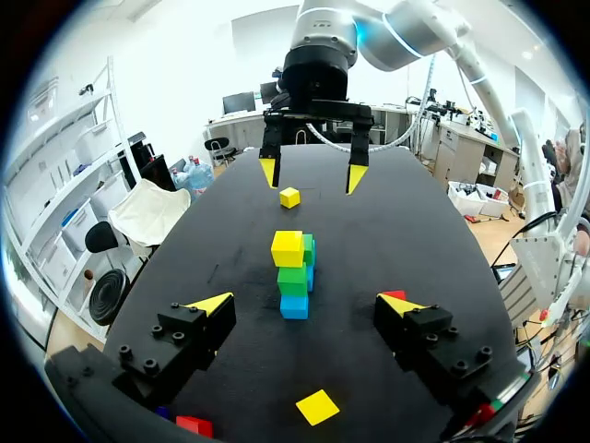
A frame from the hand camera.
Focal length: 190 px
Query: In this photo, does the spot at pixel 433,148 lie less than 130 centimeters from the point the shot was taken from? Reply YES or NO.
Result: NO
